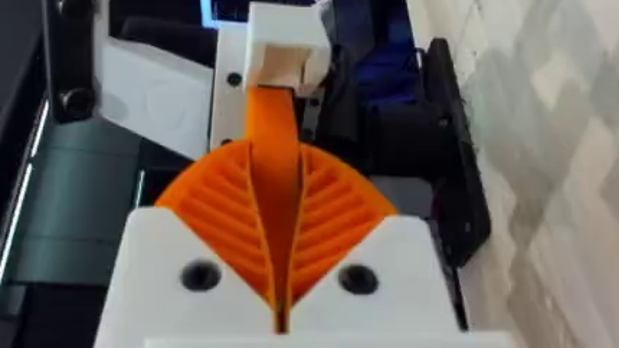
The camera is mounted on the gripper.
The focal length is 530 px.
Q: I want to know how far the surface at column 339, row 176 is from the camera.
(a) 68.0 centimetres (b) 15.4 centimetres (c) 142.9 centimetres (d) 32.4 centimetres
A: b
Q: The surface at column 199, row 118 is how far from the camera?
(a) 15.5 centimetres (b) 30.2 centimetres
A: b
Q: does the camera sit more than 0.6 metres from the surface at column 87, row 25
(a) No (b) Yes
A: a
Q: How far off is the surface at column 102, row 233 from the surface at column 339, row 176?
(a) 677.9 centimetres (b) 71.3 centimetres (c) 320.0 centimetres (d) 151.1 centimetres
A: c
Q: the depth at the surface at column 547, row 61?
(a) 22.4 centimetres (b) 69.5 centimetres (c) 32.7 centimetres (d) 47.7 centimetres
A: c
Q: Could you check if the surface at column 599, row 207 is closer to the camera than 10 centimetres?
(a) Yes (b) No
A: b
